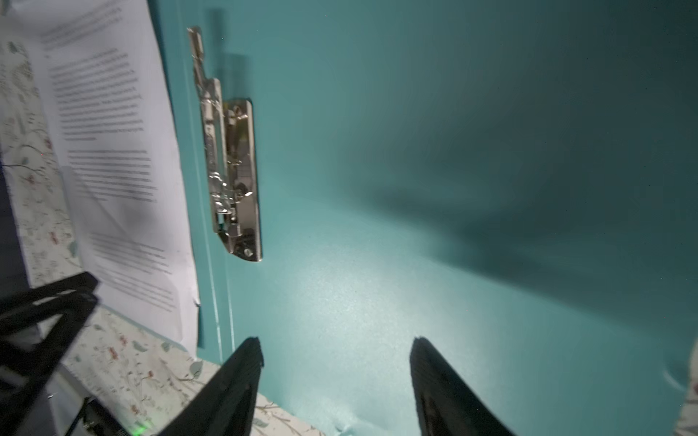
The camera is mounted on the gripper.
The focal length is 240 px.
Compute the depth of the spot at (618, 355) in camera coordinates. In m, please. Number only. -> 0.098
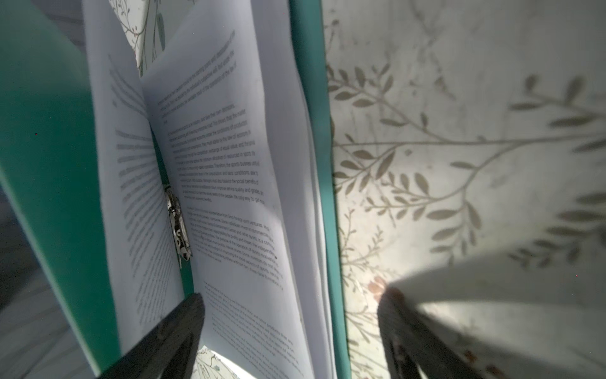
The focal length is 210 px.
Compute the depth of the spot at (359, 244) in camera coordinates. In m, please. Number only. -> 0.097
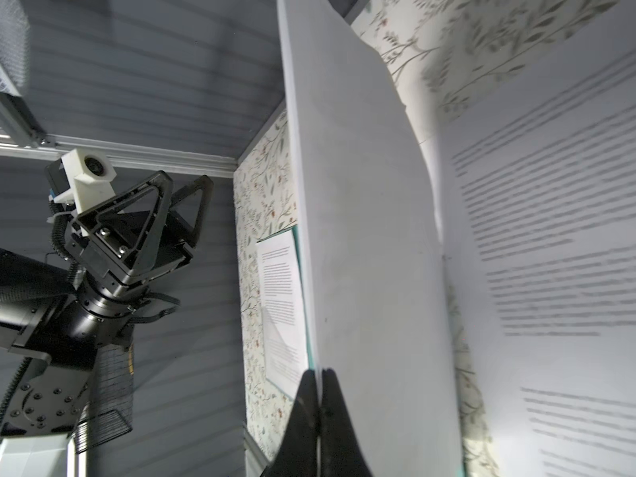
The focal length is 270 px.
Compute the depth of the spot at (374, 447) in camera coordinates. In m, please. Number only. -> 0.106
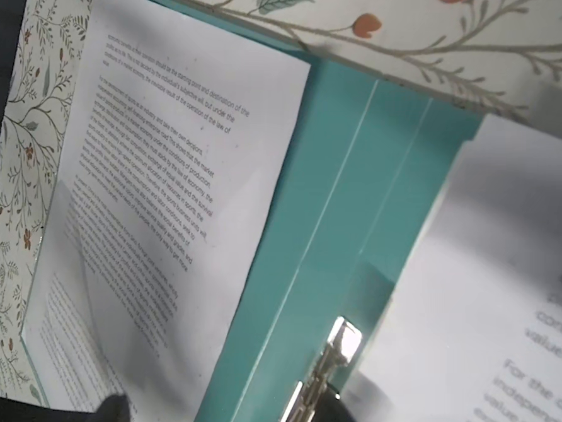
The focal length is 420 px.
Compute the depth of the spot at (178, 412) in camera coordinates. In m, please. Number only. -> 0.229
